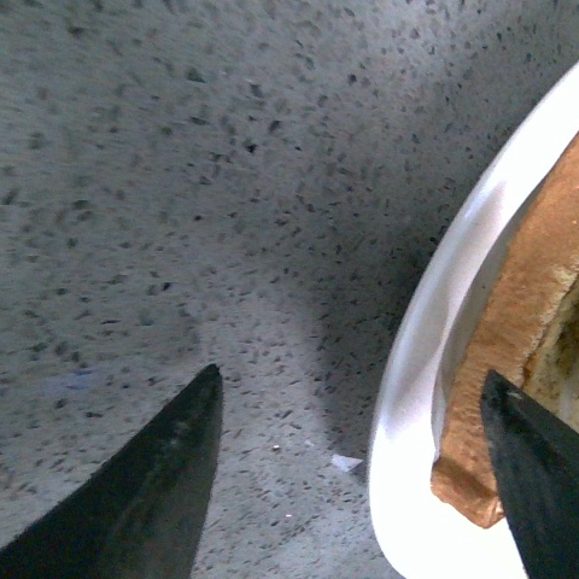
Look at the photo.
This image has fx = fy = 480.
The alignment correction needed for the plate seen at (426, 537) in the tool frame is 0.026 m right and 0.057 m down.
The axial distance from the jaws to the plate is 0.005 m.
